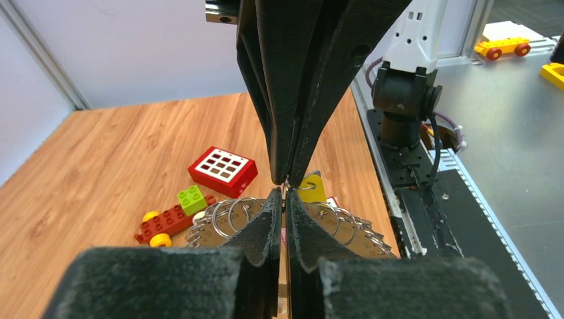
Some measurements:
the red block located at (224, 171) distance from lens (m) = 0.460
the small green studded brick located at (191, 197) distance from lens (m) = 0.410
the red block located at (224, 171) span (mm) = 99
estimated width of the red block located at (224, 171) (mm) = 68
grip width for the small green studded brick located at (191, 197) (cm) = 3.2
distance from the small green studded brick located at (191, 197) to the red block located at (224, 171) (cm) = 7.2
